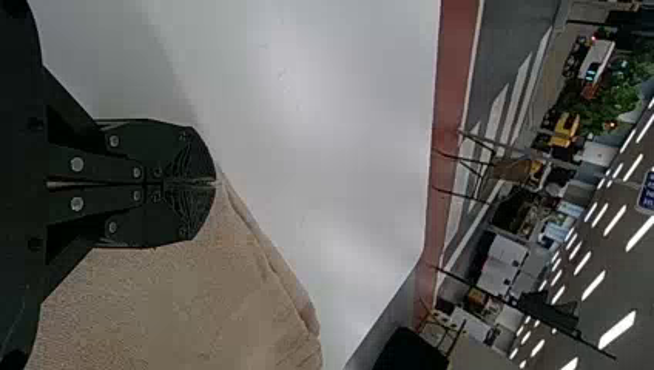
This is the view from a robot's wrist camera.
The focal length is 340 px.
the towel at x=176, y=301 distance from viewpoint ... 0.27 meters
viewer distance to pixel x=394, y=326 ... 4.64 meters
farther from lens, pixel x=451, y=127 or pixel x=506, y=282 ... pixel x=506, y=282
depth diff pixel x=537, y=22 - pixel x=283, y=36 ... 4.07 meters
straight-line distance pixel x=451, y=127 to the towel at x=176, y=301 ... 3.37 meters
